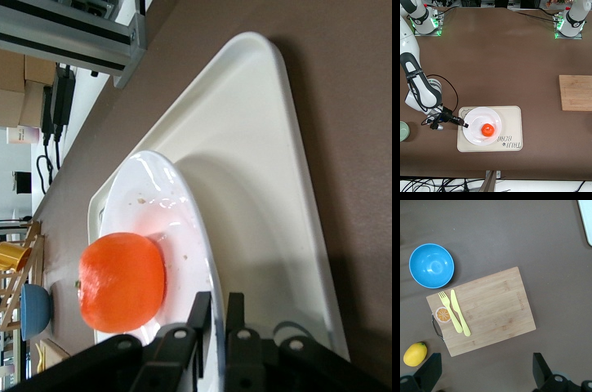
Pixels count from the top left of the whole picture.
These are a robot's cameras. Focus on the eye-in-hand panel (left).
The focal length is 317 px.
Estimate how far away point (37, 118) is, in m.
0.864
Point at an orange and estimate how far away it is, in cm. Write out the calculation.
Position in the image: (122, 282)
Opposite edges: (79, 282), (165, 282)
Size in the image = 165 - 79 = 86 px
Actual size ≈ 5.8 cm
Depth = focal length · actual size / size in the image = 317 · 5.8 / 86 = 21.4 cm
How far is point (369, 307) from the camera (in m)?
0.125
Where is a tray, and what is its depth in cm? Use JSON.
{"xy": [248, 162], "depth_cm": 17.9}
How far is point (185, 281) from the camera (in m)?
0.220
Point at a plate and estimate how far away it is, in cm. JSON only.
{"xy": [166, 212], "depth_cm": 23.0}
